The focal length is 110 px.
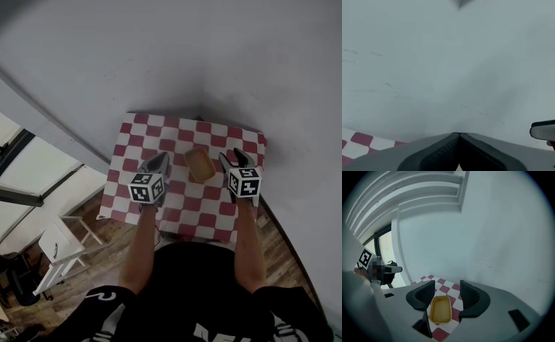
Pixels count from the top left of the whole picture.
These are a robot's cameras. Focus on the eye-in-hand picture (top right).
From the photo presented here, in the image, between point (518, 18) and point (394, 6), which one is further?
point (518, 18)

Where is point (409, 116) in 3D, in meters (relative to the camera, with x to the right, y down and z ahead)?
(-0.261, 0.210, 0.711)

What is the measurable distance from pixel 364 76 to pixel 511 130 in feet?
2.647

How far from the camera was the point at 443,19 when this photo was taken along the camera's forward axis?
0.664 m

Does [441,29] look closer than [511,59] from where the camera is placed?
No

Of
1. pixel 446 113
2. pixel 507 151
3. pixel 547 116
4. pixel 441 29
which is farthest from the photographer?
pixel 446 113

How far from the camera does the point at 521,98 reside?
0.536 meters

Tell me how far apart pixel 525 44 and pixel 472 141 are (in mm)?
668

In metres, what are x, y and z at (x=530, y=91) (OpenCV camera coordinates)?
(0.453, 0.037, 0.511)

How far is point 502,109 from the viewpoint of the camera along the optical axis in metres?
0.593

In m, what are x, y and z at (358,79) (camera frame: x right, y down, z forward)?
(-0.375, -0.020, 0.389)

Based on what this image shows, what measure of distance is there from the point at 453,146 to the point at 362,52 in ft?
1.585

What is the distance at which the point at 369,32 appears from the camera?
0.361m

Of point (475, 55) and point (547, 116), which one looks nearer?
point (547, 116)

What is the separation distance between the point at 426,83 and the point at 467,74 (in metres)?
0.288

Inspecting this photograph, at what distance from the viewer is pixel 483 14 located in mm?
645

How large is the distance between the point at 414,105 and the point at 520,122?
0.674 metres

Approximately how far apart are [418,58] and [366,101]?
0.350 metres

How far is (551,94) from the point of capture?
0.444 meters

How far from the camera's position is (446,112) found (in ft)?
2.628

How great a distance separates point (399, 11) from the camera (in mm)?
422

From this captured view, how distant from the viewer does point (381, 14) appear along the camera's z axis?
367mm

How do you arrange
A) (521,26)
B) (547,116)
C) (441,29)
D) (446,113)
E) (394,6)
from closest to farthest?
(394,6), (547,116), (521,26), (441,29), (446,113)
